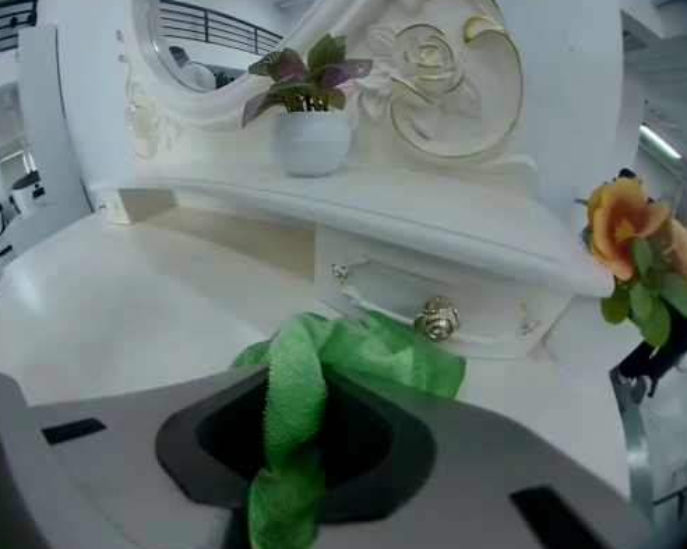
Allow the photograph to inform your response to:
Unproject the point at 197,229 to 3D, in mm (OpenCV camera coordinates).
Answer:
(-212, -64, 258)

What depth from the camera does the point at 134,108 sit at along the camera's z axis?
0.714ft

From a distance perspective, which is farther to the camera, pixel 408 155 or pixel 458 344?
pixel 408 155

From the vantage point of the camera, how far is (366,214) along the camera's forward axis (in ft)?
0.32

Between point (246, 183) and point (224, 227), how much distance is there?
17.4 centimetres

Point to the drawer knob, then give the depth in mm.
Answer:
[437,317], 107 mm

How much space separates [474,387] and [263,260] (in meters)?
0.21

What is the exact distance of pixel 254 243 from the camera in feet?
0.78

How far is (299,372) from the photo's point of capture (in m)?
0.09

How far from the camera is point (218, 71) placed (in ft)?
0.64

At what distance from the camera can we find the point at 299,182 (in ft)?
0.44

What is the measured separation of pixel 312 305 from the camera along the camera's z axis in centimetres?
17.0

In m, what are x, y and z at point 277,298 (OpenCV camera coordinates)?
(-0.056, 0.021, 0.172)

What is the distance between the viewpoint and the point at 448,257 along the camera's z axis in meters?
0.09

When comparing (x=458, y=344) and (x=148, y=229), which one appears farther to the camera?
(x=148, y=229)

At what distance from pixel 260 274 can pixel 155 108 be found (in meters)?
0.39

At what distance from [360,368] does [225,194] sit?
0.14 m

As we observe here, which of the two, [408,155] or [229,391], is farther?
[408,155]

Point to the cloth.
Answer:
(394, 354)
